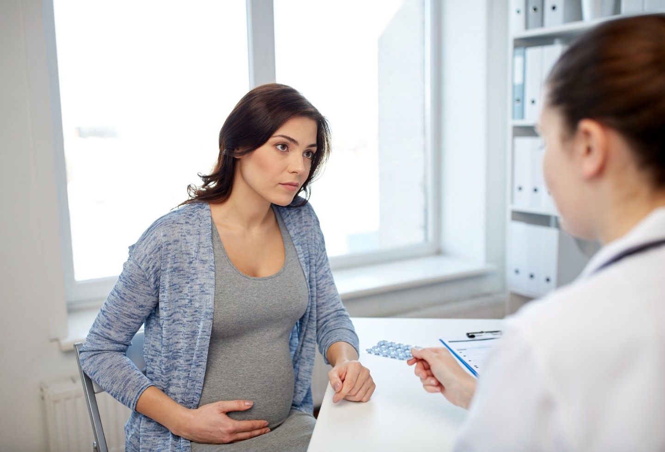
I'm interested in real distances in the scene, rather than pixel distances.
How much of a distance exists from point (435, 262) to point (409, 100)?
902 mm

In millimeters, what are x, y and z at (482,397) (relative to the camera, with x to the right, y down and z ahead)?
(158, 181, 604)

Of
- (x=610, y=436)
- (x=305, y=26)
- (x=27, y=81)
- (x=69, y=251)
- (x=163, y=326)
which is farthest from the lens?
(x=305, y=26)

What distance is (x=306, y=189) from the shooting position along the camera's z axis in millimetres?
1742

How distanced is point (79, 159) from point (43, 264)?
0.50m

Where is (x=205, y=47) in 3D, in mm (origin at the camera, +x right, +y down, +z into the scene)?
(-549, -770, 2471)

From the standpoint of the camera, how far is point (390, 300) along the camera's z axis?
108 inches

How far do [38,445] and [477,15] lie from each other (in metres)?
2.71

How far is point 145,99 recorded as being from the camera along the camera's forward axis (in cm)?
237

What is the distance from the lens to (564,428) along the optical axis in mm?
552

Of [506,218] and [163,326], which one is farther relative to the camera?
[506,218]

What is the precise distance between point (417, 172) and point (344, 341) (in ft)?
6.05

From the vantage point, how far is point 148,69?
2363 millimetres

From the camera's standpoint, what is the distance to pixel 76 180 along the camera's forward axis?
7.47 feet

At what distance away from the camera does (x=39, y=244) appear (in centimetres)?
196

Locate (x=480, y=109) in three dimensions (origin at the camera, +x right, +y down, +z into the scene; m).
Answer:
(0.76, -0.60, 2.96)

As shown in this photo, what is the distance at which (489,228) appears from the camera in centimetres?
306

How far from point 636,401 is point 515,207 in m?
2.31

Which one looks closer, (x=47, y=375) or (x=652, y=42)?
(x=652, y=42)

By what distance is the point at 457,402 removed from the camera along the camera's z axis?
1.12 m

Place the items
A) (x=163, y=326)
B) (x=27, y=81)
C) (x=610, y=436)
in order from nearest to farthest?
(x=610, y=436) → (x=163, y=326) → (x=27, y=81)

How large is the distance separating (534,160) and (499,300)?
2.70ft
